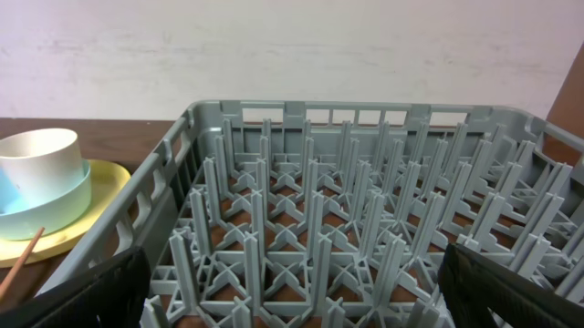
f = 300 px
In a left-right mirrored copy of this photo, which side shows the chopstick at (21, 261), left or right? -> right
Does moving the chopstick at (21, 261) to the image centre require decreasing its x-coordinate? -> no
